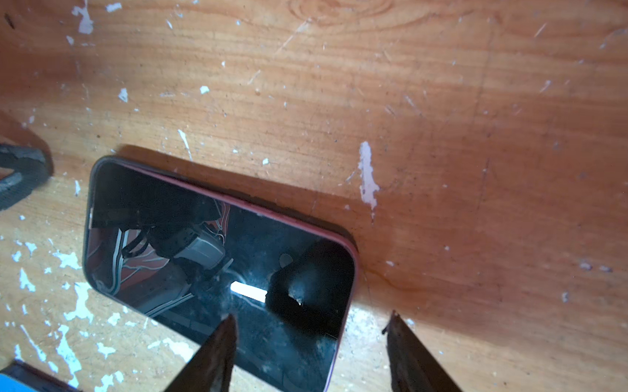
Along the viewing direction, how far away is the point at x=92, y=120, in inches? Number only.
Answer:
5.6
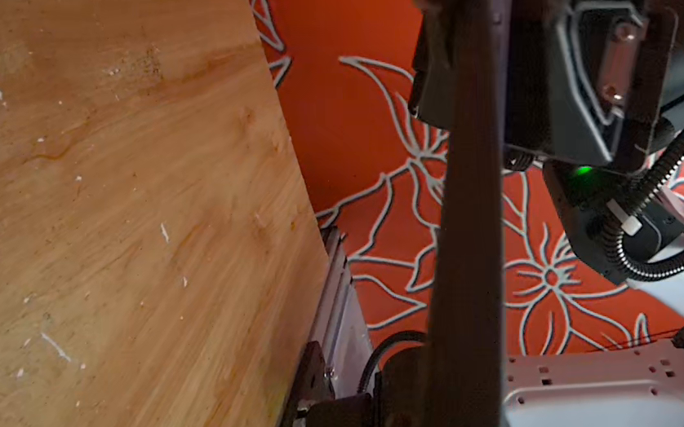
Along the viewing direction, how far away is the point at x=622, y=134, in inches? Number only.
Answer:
7.7
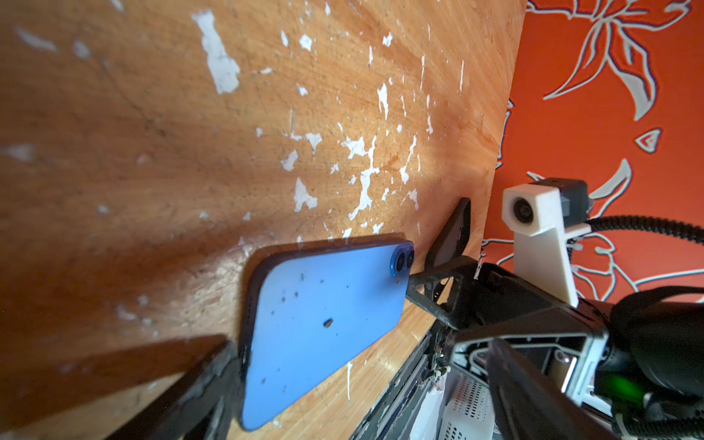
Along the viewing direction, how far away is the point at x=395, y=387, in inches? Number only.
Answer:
11.1
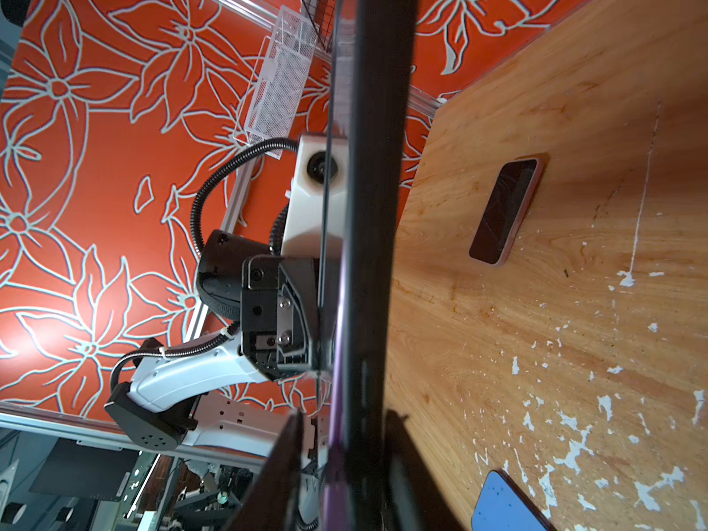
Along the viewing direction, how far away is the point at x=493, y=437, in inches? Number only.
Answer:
14.2
